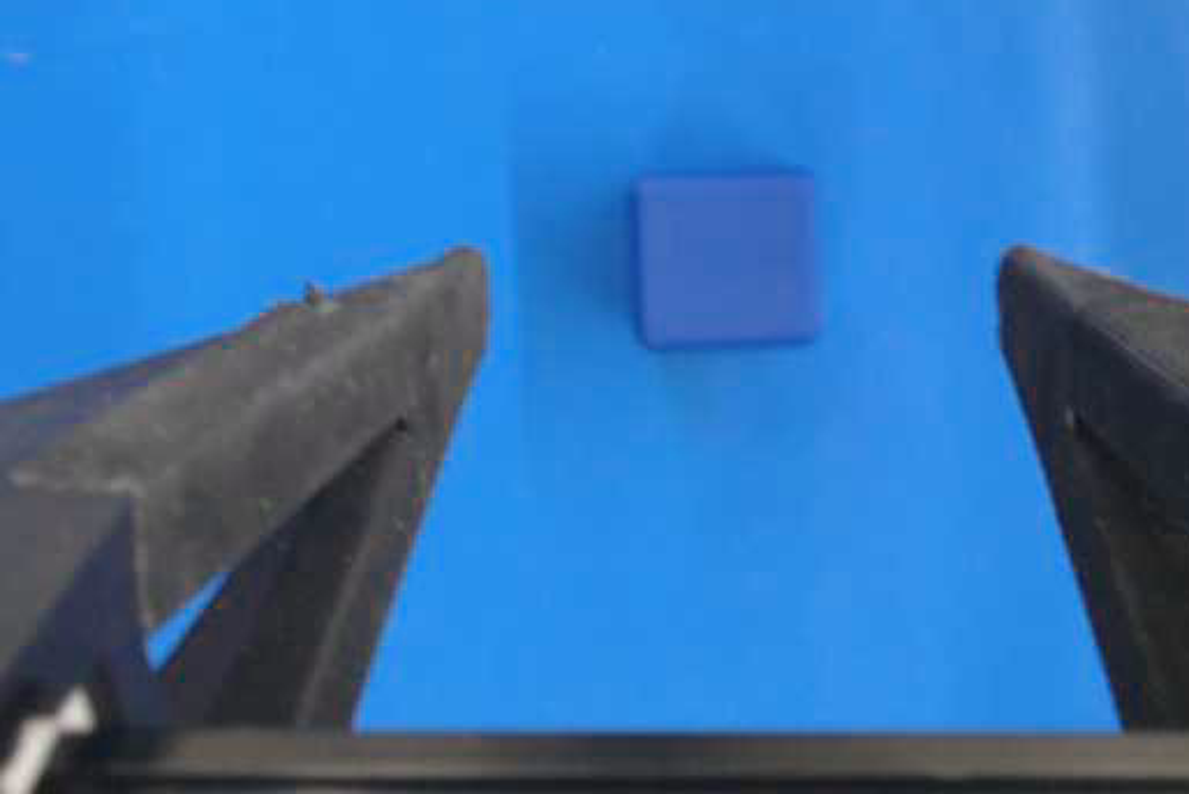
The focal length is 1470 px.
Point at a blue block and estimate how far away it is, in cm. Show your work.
Pixel: (722, 260)
Endpoints: (635, 263), (817, 256)
Span in the image = √((817 - 635)² + (263 - 256)²) = 182 px
Actual span ≈ 3.8 cm
Distance from the camera = focal length · actual span / span in the image = 1470 · 3.8 / 182 = 30.7 cm
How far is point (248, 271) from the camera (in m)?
0.34
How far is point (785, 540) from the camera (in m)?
0.35
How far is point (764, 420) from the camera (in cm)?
35.0
